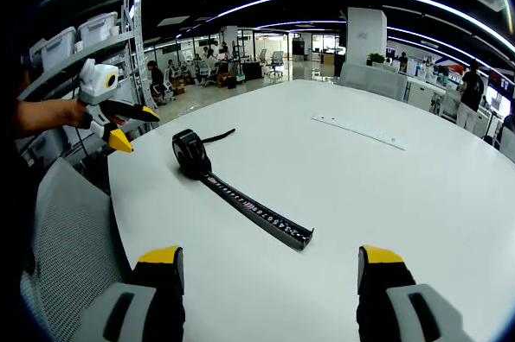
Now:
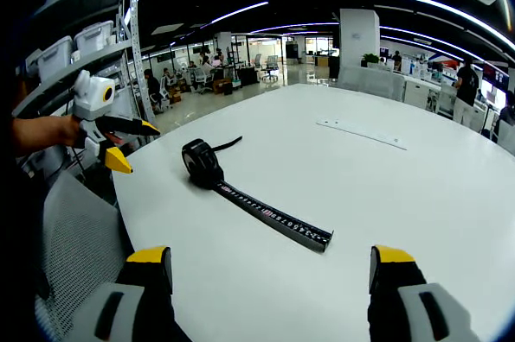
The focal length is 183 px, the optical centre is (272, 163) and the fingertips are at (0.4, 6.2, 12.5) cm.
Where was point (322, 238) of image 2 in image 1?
[301, 236]
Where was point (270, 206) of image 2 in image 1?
[252, 199]
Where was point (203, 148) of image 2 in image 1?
[192, 138]
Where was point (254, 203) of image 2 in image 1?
[238, 195]
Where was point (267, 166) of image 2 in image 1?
[256, 159]
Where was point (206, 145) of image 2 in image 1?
[195, 135]
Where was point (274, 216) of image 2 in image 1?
[255, 209]
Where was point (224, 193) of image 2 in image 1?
[210, 184]
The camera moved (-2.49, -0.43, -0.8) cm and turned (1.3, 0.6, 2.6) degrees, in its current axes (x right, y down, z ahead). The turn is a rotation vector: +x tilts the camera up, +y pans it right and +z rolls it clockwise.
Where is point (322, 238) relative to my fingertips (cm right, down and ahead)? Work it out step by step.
Match in image 1: (301, 236)
Lens distortion: too large to triangulate
Depth ≈ 21.9 cm
Right of the camera ≈ 6.6 cm
Down from the camera ≈ 9.9 cm
From the fingertips = (right, down, depth) − fingertips = (6.6, 9.9, 21.9) − (0.4, 6.2, 12.5) = (6.2, 3.7, 9.4) cm
Is that point where the fingertips would close? no
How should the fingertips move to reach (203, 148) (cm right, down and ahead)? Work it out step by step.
Match in image 1: (192, 138)
Lens distortion: too large to triangulate
Depth ≈ 31.8 cm
Right of the camera ≈ -12.5 cm
Down from the camera ≈ -2.8 cm
From the fingertips = (right, down, depth) − fingertips = (-12.5, -2.8, 31.8) − (0.4, 6.2, 12.5) = (-12.9, -9.0, 19.3) cm
Is that point where the fingertips would close? no
